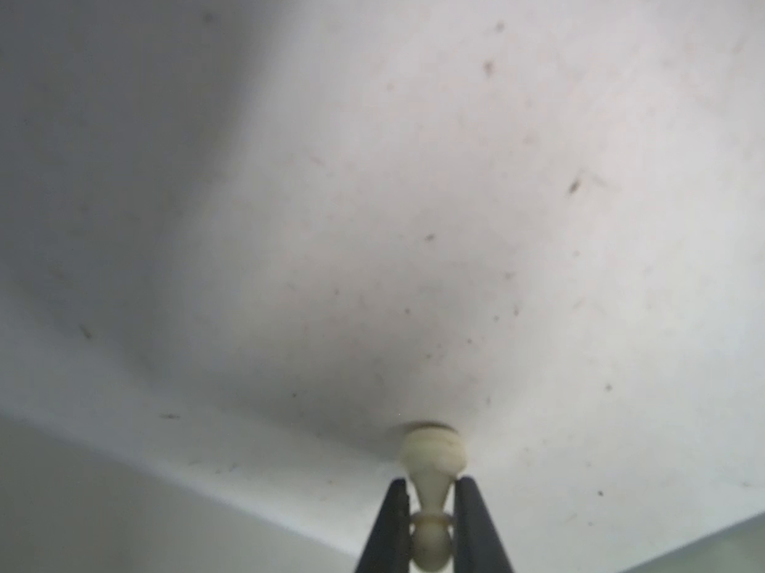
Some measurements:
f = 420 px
The side-to-side move that centers the gripper on the cream-white pawn seen at (435, 451) is 0.2 centimetres right.
The axial distance from the jaws to the cream-white pawn seen at (435, 451) is 0.5 centimetres.
